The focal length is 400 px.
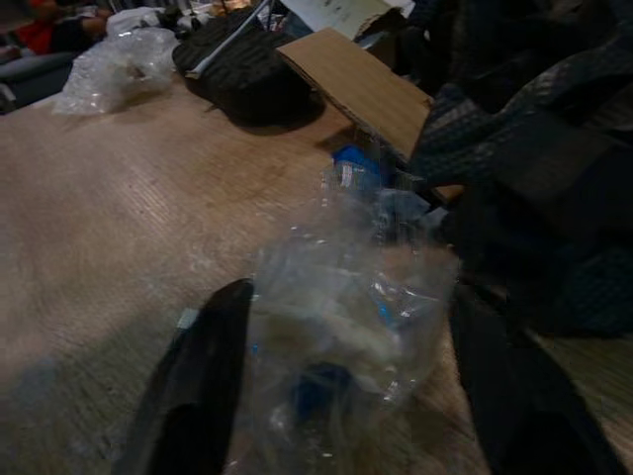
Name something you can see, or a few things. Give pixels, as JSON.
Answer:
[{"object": "crumpled clear plastic wrap", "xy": [386, 298]}]

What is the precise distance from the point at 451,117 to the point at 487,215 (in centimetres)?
3.5

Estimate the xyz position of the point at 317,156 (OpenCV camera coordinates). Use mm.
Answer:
(1, -48, 255)

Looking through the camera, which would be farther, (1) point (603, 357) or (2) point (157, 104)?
(2) point (157, 104)

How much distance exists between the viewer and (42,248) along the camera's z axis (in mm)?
246

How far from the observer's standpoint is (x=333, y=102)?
216 mm

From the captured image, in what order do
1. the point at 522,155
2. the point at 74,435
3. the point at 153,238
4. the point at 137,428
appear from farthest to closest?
the point at 153,238
the point at 74,435
the point at 522,155
the point at 137,428

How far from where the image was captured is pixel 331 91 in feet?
0.71

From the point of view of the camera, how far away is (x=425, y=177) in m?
0.14

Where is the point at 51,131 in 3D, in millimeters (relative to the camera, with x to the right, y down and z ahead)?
(-252, -97, 379)

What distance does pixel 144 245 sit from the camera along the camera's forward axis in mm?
227

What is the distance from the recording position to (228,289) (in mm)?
100

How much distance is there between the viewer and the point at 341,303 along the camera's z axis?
4.54 inches

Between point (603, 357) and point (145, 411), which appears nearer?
point (145, 411)

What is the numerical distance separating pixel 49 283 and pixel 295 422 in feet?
0.59

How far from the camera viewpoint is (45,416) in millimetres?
162

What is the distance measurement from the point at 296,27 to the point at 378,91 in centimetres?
17.0

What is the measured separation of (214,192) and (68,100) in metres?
0.25
